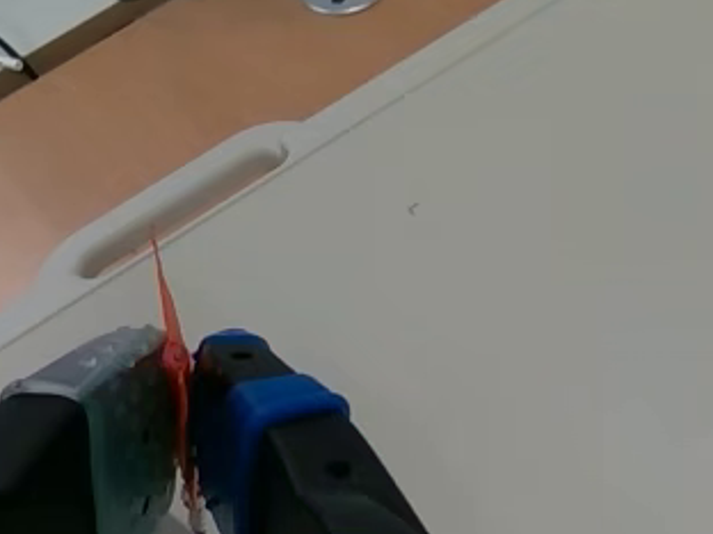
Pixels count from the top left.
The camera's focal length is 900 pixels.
the point at column 279, row 430 camera depth: 4 inches
the point at column 508, row 126 z-depth: 14 inches
distance from the point at column 266, row 304 to the point at column 689, row 373: 6 inches
camera-to-point at column 517, row 418 distance: 11 inches
